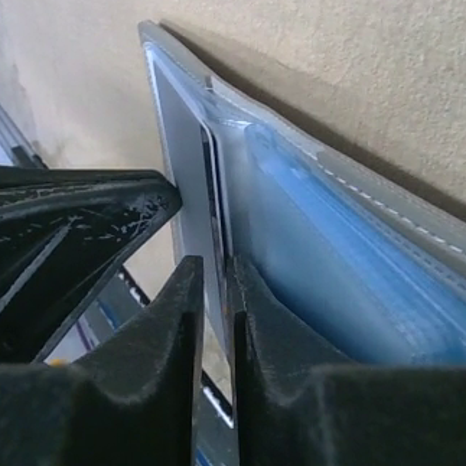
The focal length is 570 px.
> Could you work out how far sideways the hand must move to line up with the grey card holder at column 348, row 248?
2.5 cm right
